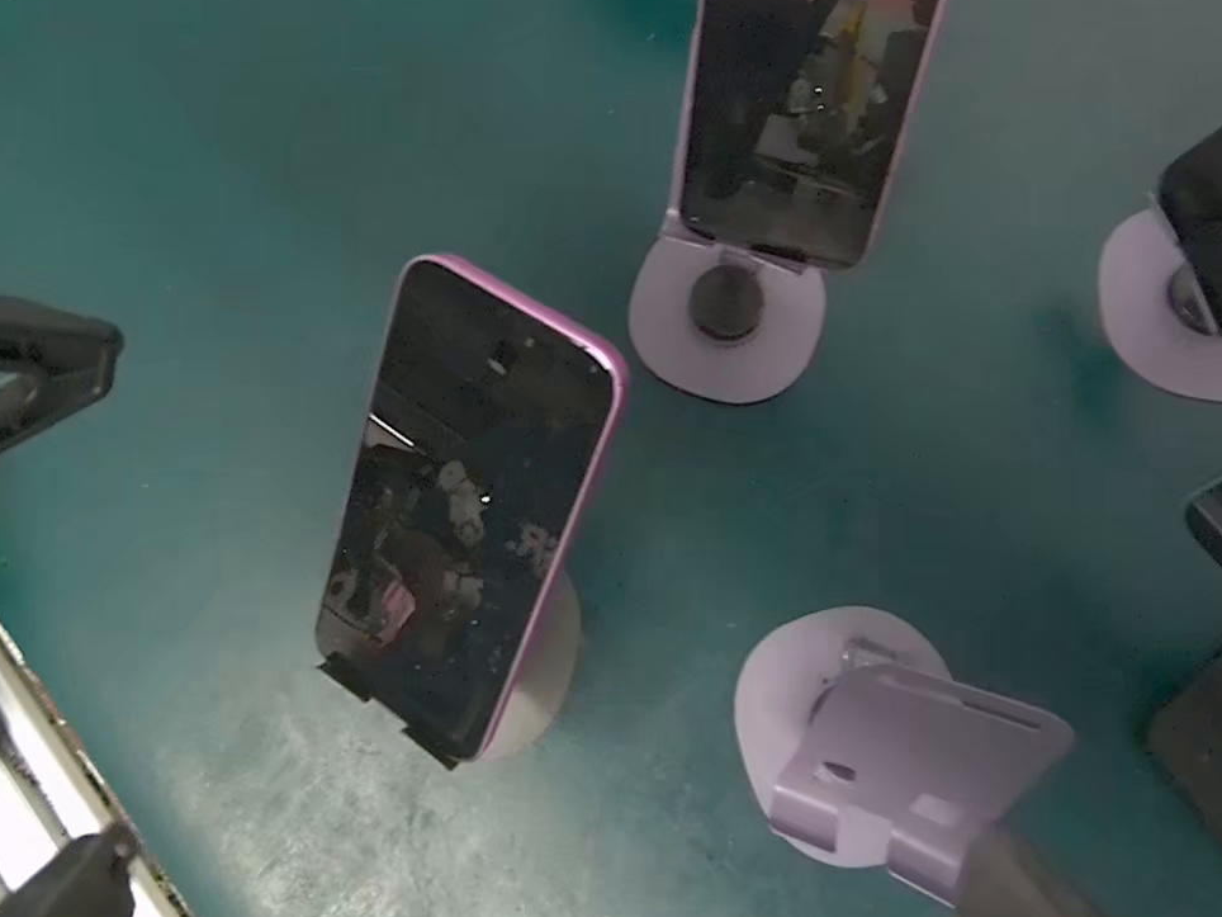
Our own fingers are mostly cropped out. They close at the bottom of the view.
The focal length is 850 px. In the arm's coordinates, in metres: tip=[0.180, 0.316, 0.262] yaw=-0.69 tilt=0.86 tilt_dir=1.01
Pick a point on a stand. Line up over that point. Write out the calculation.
Stand: at (1201, 367)
Spot straight below the gripper: (639, 795)
Gap right in the picture ~ 0.232 m
Gap up in the picture ~ 0.148 m
Picture right, in the arm's axes = (cos(yaw), sin(yaw)) = (cos(-0.69), sin(-0.69)) = (0.771, -0.637)
Picture up, in the arm's axes = (-sin(yaw), cos(yaw)) = (0.637, 0.771)
Move = gap right * picture right + gap up * picture up = 0.232 * (0.771, -0.637) + 0.148 * (0.637, 0.771) = (0.273, -0.034) m
New position = tip + move = (0.180, 0.316) + (0.273, -0.034) = (0.453, 0.282) m
Length of the move = sqrt(0.273**2 + (-0.034)**2) = 0.275 m
Lined up to begin with (within 0.02 m)? 0.275 >= 0.02, so no
